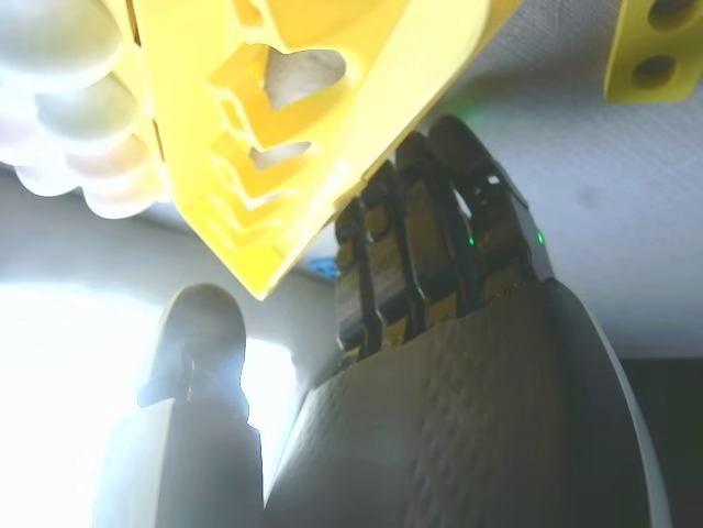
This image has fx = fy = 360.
What's the range from the camera to point (288, 316)? -> 42.4 centimetres or so.
Distance from point (116, 207) to point (57, 237)? -> I get 21.5 centimetres.
Distance of point (134, 327) relative to point (8, 396)? -> About 12.7 centimetres.
Point (288, 316) from point (281, 299), distance? -> ~2.2 centimetres
From the camera, how far is point (57, 237)? -> The camera is 36.2 centimetres from point (57, 237).
I'd like the distance from the camera to point (71, 296). -> Close to 35.8 centimetres.
what is distance of point (116, 207) to the camera -> It's about 22.3 centimetres away.
How far from the camera would you say point (134, 327) is? -> Approximately 37.7 centimetres.
